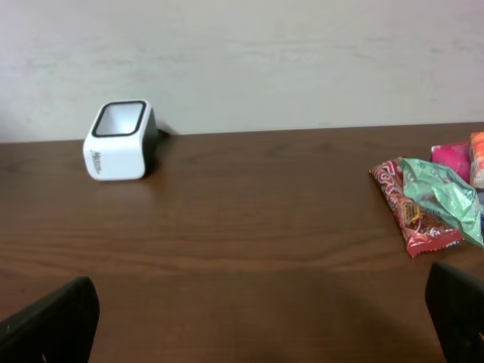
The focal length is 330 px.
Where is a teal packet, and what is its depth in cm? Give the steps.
Pixel: (436, 187)
Endpoints: (399, 161), (480, 219)
Size in the image = sqrt((480 - 399)^2 + (219 - 161)^2) = 100 px
Physical size: about 10.7 cm
Distance from the camera = focal length * physical size / size in the image = 330 * 10.7 / 100 = 35.3 cm
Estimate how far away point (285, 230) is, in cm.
37.2
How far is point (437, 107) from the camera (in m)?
0.586
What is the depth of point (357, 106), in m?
0.589
